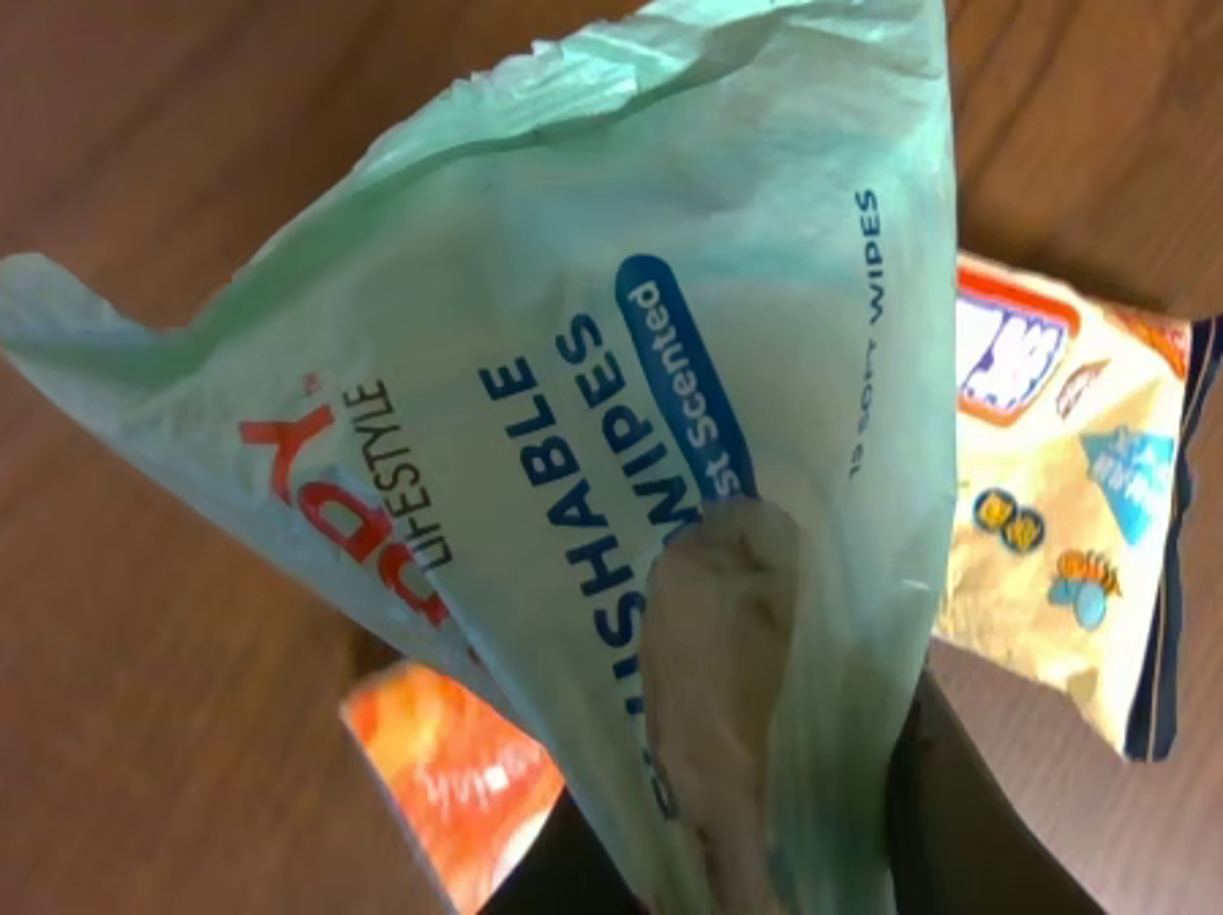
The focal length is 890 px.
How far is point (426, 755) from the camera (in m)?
0.218
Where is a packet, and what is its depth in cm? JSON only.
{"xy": [1085, 374], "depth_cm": 21.5}
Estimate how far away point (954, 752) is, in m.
0.072
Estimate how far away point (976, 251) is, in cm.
27.6
